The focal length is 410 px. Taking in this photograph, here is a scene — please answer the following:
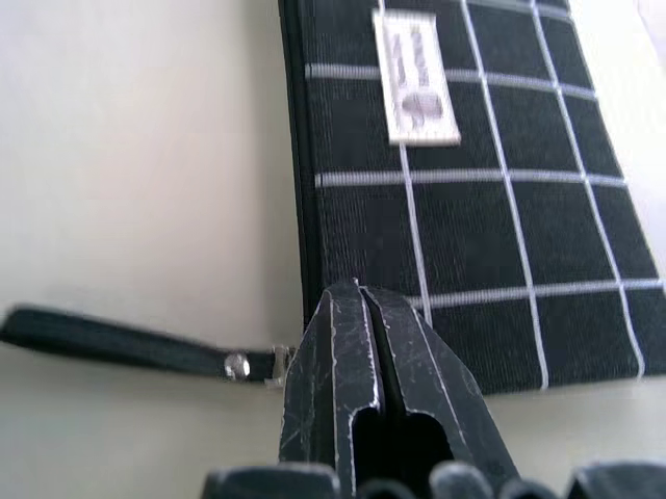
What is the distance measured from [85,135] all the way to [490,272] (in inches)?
5.16

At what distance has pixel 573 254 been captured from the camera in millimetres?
134

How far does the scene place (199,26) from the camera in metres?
0.148

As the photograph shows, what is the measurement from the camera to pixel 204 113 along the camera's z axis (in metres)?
0.138

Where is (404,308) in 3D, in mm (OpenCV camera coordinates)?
(14, 11, 75)

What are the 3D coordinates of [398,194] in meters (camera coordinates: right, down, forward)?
(0.021, -0.016, 0.123)

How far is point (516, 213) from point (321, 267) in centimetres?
6.8

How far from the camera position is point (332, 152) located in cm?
12.1

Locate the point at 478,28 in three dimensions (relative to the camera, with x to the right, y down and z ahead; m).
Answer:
(0.056, -0.082, 0.151)

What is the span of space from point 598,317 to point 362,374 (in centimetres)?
10.7

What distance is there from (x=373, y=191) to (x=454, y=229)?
0.027 meters

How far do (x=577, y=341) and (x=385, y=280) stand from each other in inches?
2.54

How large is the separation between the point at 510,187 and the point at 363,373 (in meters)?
0.100

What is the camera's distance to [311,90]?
0.125 meters

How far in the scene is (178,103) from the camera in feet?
0.450

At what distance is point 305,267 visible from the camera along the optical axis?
4.62 inches

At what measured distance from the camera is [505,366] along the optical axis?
11.6 cm

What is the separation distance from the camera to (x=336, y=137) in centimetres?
12.3

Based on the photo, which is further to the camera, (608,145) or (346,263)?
(608,145)
